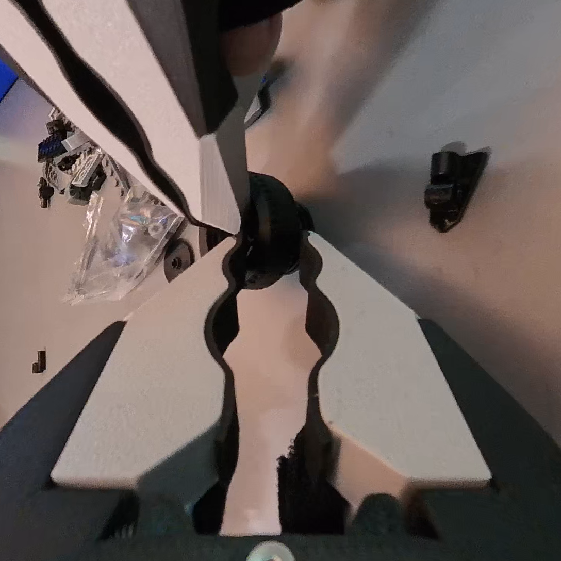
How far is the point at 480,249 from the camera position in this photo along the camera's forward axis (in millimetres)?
119

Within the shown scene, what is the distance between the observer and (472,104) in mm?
122

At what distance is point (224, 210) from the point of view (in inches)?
5.07

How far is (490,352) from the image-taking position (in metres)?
0.116

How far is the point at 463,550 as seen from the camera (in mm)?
55

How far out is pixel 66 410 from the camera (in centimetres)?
7.3

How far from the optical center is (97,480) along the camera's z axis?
2.45 inches

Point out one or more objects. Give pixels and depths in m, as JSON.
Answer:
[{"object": "small black wheel", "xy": [269, 234], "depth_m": 0.137}, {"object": "white table", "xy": [556, 268], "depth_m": 0.107}]

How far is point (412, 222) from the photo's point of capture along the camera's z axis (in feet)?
0.435
